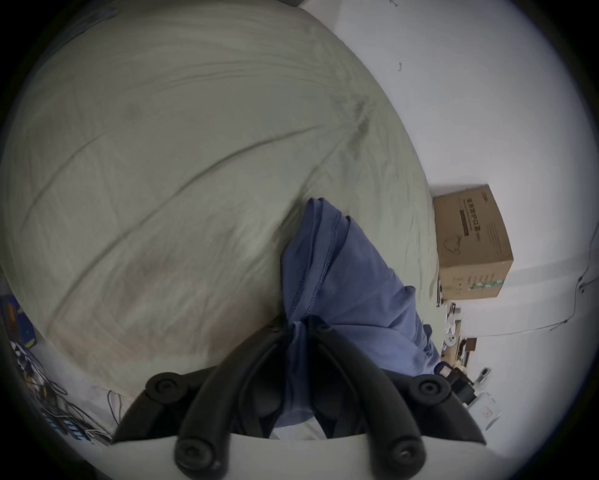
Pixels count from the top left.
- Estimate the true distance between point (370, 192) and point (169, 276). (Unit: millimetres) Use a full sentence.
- The distance from point (370, 192) to point (169, 276) is 235 mm.
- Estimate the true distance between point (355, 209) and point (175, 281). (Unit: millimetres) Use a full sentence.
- The distance from point (355, 209) to point (175, 281) is 176 mm.
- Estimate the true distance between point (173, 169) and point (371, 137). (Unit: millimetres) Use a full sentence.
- The distance from point (173, 169) to point (371, 137) is 316 mm.
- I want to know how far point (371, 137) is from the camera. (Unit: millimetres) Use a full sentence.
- Relative to the camera, point (371, 137) sits at a depth of 271 mm.
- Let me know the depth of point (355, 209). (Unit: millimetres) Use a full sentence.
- Point (355, 209) is at a depth of 187 mm.
